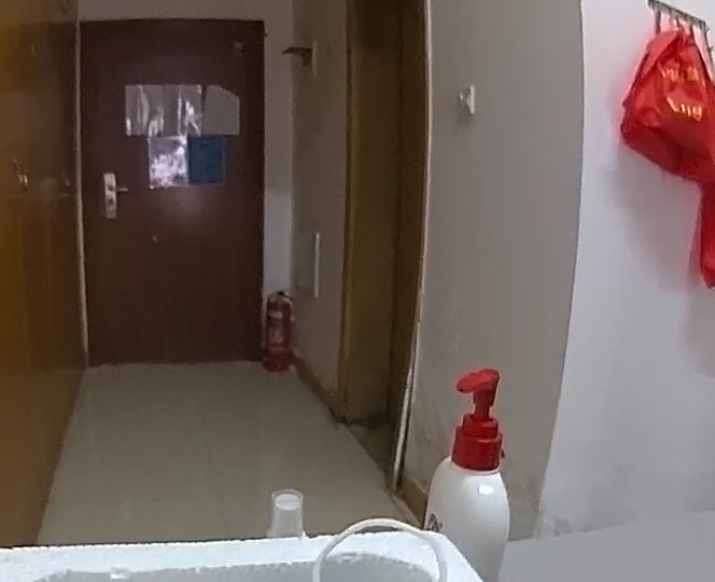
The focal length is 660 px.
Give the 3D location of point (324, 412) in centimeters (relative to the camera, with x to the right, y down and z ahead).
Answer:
(-15.6, 57.7, 313.2)

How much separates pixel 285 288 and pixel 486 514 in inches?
143.50

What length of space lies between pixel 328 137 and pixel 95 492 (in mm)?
1962

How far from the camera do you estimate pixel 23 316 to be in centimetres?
179.6

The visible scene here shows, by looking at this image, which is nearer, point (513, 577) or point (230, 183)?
point (513, 577)

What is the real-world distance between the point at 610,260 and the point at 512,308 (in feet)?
1.045

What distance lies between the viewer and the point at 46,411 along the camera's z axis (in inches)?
83.69

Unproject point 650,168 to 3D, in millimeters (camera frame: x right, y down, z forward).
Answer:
(692, -319, 1445)

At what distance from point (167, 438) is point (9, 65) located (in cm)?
166.4

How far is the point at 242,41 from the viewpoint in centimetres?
367.6

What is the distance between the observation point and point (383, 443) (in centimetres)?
267.2

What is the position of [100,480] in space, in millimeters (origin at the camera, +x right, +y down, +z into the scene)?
(-933, 674, 2213)

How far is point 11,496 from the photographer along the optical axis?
1.439 meters

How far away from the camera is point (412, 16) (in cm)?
225.9

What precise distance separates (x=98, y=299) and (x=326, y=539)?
3.679 meters

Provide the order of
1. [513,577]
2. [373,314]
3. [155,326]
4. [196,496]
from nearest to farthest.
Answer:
[513,577] < [196,496] < [373,314] < [155,326]

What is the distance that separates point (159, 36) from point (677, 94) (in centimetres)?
300.9

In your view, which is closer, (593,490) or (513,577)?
(513,577)

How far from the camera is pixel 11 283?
162.8 centimetres

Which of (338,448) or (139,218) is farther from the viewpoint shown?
(139,218)

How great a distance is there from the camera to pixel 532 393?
5.150 feet

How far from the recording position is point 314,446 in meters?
2.680

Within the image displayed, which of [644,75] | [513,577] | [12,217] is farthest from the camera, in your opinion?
[12,217]
